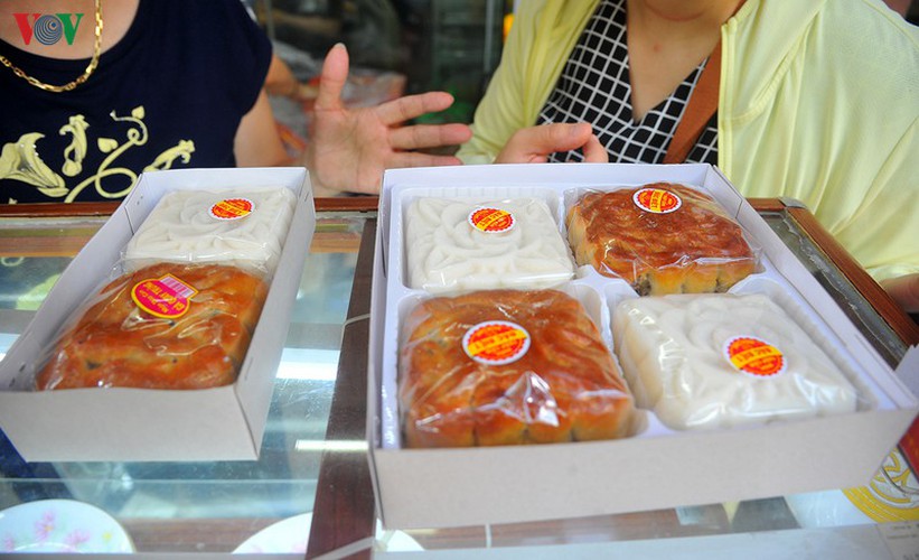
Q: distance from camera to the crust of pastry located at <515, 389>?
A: 31.0 cm
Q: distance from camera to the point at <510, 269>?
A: 38.1 cm
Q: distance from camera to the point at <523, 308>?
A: 35.1 cm
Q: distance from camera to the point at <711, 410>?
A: 31.2 cm
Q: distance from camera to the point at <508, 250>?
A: 39.1 cm
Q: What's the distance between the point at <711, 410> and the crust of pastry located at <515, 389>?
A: 8.2 cm
